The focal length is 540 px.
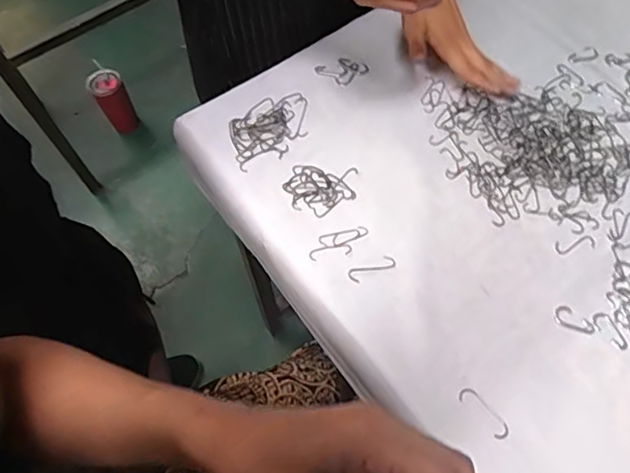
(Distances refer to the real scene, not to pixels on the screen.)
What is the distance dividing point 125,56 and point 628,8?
122.4 centimetres

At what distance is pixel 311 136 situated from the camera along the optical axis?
0.586 m

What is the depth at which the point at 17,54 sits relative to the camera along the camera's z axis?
1.257 metres

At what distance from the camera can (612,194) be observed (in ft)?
1.789

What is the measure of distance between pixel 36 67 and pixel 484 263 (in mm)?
1333

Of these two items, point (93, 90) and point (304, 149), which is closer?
point (304, 149)

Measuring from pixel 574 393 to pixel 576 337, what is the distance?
0.051 m

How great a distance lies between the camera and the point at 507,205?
0.545 m

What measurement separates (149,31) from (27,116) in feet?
1.347

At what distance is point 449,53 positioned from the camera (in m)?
0.575

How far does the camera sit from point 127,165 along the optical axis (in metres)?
1.518

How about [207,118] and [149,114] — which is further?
[149,114]

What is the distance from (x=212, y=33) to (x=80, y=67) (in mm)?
950

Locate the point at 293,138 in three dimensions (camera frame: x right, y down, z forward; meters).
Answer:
(-0.023, -0.106, 0.585)

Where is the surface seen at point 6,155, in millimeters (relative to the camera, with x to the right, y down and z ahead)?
(-288, -76, 506)

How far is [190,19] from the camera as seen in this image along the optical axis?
2.110ft

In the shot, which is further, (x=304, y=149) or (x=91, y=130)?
(x=91, y=130)

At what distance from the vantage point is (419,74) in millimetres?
619

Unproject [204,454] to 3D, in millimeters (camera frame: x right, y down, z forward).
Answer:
(-54, 106, 261)

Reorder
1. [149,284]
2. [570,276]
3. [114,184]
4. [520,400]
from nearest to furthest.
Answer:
1. [520,400]
2. [570,276]
3. [149,284]
4. [114,184]

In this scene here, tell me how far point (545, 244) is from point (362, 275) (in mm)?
182

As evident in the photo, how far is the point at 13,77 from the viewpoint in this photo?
3.613 feet

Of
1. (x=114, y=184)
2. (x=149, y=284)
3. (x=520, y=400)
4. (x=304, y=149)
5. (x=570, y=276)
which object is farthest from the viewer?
(x=114, y=184)
